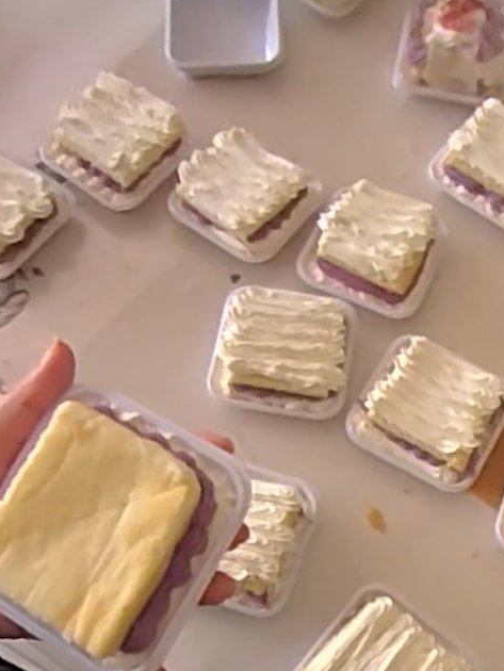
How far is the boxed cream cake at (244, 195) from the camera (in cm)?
66.3
